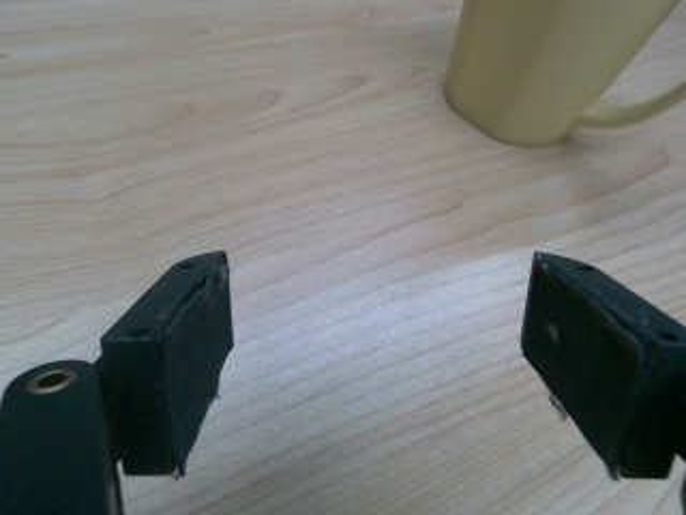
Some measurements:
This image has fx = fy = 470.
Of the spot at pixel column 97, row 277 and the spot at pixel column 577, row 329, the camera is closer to the spot at pixel column 577, row 329.
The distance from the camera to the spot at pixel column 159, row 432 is 7.0cm.
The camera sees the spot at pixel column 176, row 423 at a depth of 7.2cm.
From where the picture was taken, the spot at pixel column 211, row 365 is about 8.8cm away.
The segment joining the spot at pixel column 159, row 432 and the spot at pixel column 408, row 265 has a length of 12.5cm.
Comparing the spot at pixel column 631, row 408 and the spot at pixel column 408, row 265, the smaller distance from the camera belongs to the spot at pixel column 631, row 408.
